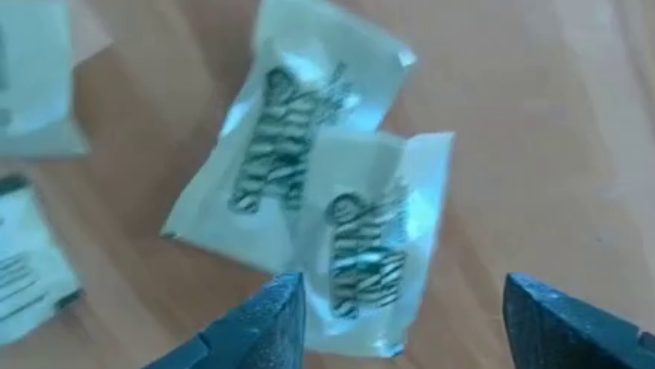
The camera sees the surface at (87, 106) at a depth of 0.111 m.
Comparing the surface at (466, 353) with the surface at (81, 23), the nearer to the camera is the surface at (81, 23).
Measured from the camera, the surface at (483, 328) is 0.125 m away.
